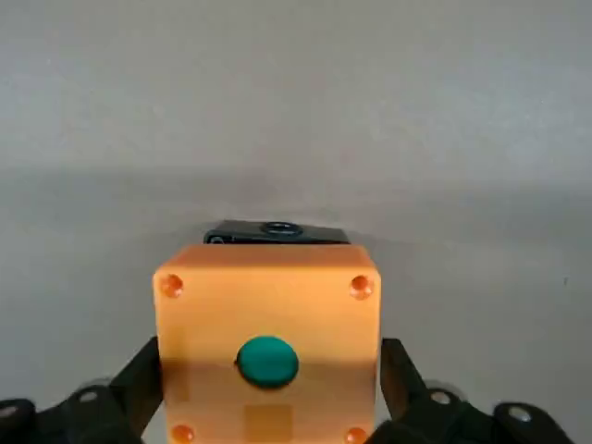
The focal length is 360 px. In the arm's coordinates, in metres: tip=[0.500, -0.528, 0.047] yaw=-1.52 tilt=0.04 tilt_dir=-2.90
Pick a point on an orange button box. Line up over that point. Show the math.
Orange button box: at (267, 342)
Going straight down, the gripper lands at: (278, 343)
Error right in the picture: about -0.002 m
Error up in the picture: about 0.017 m
Picture right, in the arm's axes = (cos(yaw), sin(yaw)) = (cos(-1.52), sin(-1.52)) = (0.051, -0.999)
Picture up, in the arm's axes = (-sin(yaw), cos(yaw)) = (0.999, 0.051)
Move = error right * picture right + error up * picture up = -0.002 * (0.051, -0.999) + 0.017 * (0.999, 0.051) = (0.017, 0.003) m
New position = tip + move = (0.500, -0.528) + (0.017, 0.003) = (0.517, -0.525) m
Distance to move = sqrt(0.017^2 + 0.003^2) = 0.017 m
Lined up before the move (within 0.02 m)? 0.017 < 0.02, so yes
